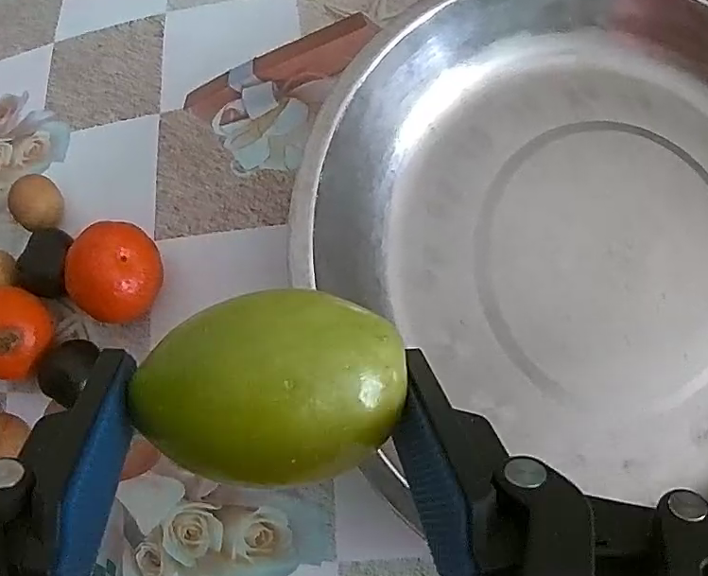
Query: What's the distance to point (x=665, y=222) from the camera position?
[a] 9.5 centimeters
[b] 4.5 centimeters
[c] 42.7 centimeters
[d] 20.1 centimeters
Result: d
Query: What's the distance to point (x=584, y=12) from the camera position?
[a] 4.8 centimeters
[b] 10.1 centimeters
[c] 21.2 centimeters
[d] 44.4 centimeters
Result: c
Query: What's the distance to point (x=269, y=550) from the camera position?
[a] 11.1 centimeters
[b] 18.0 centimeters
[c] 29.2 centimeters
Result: b
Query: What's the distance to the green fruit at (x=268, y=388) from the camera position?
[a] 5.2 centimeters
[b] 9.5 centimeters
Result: b
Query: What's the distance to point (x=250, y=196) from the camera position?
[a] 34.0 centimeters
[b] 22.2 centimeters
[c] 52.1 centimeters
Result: b
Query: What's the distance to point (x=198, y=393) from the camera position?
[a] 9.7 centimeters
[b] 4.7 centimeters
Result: a
